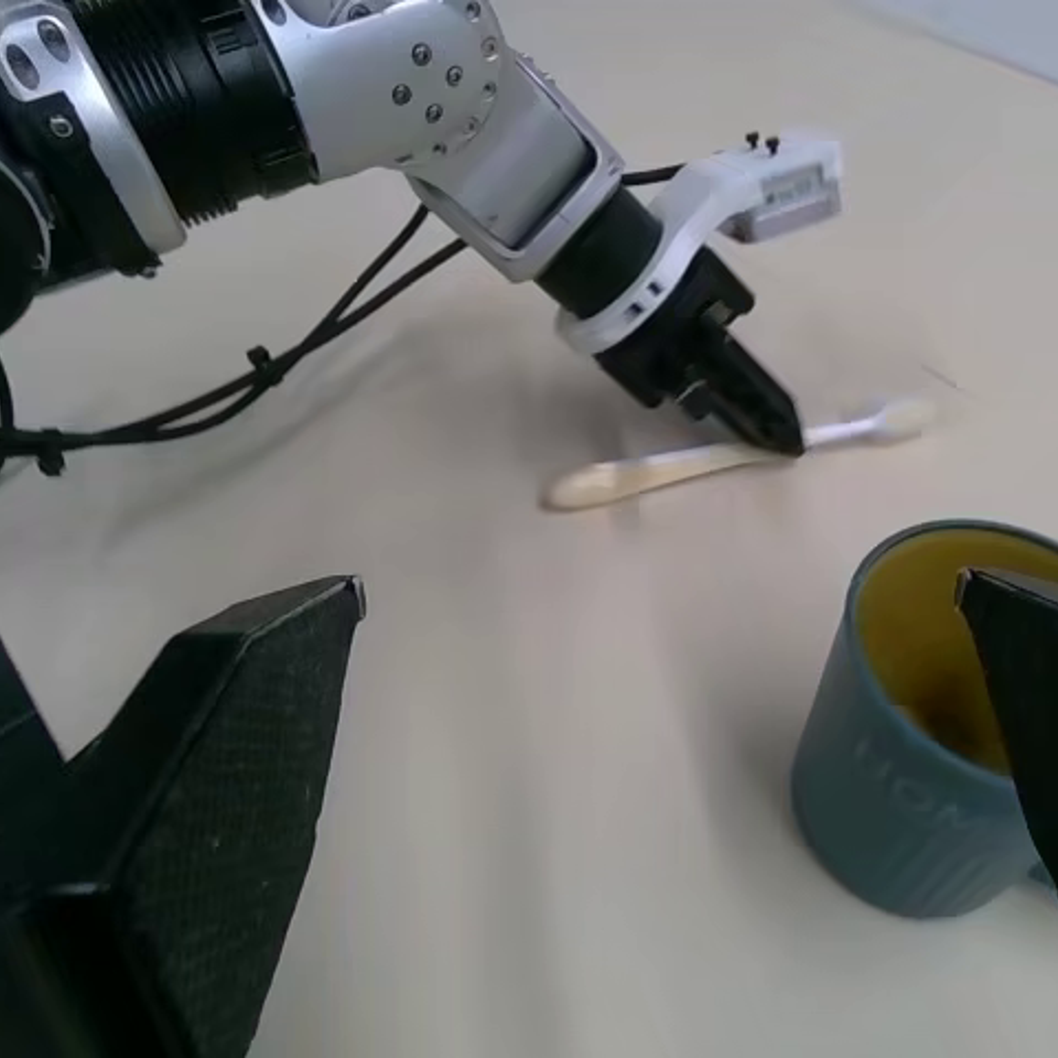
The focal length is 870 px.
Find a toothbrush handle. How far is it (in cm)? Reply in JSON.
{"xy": [602, 483], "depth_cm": 35.9}
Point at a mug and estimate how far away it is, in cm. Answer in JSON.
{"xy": [907, 810], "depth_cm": 20.2}
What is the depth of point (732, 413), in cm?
34.7
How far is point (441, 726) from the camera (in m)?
0.292
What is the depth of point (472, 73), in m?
0.248
